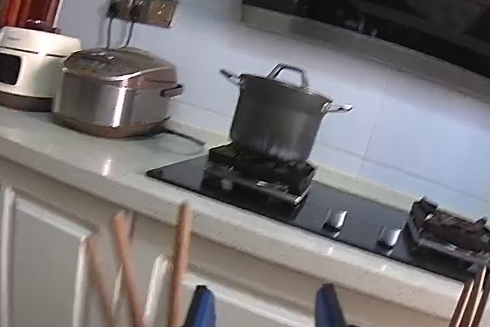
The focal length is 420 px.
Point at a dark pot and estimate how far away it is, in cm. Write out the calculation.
Position in the image: (276, 120)
Endpoints: (233, 118), (352, 106)
Span in pixels = √((352 − 233)² + (118 − 106)²) = 120 px
Actual span ≈ 26.3 cm
Depth = focal length × actual span / span in pixels = 420 × 26.3 / 120 = 92.0 cm
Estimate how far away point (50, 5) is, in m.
1.26
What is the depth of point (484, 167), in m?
1.10
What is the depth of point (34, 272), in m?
0.80
